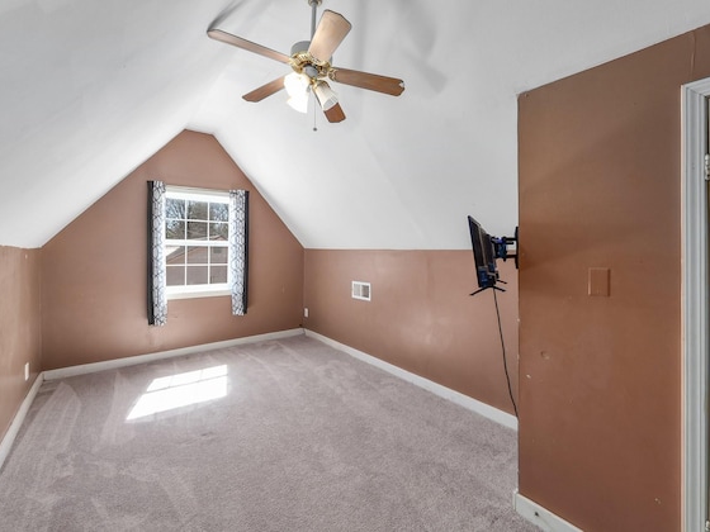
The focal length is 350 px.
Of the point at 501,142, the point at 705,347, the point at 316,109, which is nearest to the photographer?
the point at 705,347

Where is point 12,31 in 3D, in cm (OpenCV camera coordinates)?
(-70, -48, 70)

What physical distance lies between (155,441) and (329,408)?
127 cm

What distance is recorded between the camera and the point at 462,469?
213 centimetres

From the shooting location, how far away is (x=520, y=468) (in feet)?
5.97

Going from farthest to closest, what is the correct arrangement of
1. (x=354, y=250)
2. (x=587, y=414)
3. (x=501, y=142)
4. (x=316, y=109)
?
1. (x=354, y=250)
2. (x=316, y=109)
3. (x=501, y=142)
4. (x=587, y=414)

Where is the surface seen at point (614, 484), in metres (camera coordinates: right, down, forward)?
(1.10, 0.93, 1.50)

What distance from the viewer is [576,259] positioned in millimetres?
1598

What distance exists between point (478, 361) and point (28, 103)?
3.02 metres

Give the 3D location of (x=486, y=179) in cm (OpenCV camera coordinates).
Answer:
(85, -57, 230)

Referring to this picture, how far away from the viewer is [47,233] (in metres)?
3.09

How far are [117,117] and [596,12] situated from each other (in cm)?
223

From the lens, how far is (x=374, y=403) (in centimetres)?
300

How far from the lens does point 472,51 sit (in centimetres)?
176

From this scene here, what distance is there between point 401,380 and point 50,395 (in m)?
3.23

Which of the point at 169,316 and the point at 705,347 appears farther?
the point at 169,316

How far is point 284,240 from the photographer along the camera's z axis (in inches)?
198

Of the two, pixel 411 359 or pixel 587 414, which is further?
pixel 411 359

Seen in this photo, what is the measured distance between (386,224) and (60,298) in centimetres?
342

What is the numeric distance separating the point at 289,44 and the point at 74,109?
150 cm

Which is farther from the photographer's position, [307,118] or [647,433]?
[307,118]

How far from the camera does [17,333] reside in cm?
259

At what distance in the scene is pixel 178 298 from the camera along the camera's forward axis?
4.20 m
